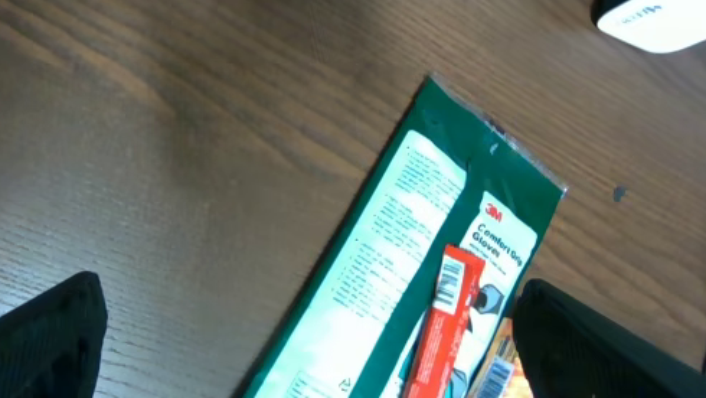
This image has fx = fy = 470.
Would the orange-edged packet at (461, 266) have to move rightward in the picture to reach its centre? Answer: no
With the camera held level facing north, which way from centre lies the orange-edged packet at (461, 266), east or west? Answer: east
